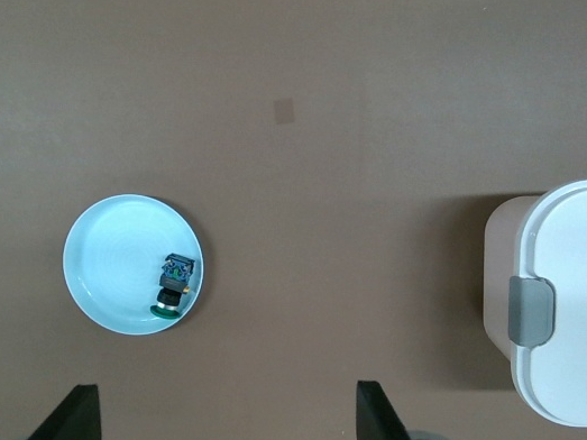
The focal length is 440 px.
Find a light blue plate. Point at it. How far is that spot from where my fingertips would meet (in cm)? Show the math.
Where the fingertips would meet: pixel (231, 390), depth ~ 16.4 cm
Light blue plate: pixel (118, 244), depth ~ 57.1 cm
Forward = object depth - fingertip depth = 57.1 - 16.4 = 40.7 cm
Right of the fingertips ~ -17.4 cm
Down from the fingertips ~ -3.9 cm
Straight-line distance = sqrt(forward**2 + right**2 + down**2) = sqrt(40.7**2 + (-17.4)**2 + (-3.9)**2) = 44.4 cm
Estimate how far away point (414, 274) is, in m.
0.552
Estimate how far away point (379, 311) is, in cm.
56.1
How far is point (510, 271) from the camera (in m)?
0.424
